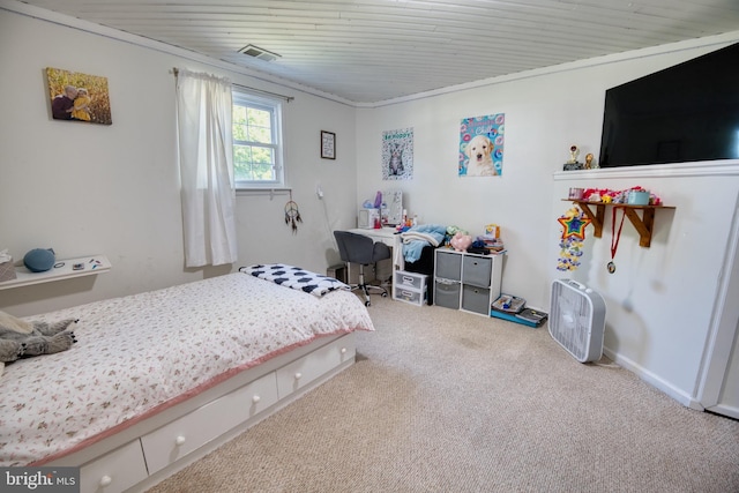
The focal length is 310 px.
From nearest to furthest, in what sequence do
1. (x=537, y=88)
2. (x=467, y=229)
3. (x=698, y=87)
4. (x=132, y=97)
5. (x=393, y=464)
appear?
1. (x=393, y=464)
2. (x=698, y=87)
3. (x=132, y=97)
4. (x=537, y=88)
5. (x=467, y=229)

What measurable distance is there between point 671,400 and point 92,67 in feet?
14.1

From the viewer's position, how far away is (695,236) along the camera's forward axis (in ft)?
5.98

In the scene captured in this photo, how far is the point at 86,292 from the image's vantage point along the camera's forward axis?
2217 millimetres

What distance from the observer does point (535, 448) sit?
5.09ft

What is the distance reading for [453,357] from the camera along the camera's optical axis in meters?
2.40

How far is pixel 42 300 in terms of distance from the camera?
6.72ft

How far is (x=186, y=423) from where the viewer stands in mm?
1446

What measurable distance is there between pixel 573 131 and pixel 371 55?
1.90m

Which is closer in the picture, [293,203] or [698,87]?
[698,87]

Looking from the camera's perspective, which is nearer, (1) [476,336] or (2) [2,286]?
(2) [2,286]

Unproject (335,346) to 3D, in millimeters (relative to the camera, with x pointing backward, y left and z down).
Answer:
(-2129, 232, 684)

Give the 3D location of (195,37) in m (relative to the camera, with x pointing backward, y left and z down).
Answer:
(-2.31, 1.28, -1.54)

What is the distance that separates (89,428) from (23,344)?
0.54 m

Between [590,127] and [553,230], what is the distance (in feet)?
3.01

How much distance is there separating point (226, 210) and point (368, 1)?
1.95m

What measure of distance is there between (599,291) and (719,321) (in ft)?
2.41

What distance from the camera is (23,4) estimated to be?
1.85m

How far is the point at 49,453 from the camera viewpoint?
1.07m

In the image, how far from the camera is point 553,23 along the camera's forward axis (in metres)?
2.08

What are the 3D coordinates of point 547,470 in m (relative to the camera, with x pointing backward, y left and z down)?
(-1.43, -0.81, 1.02)

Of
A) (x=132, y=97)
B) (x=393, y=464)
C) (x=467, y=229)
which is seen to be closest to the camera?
(x=393, y=464)

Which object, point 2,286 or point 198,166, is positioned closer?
point 2,286
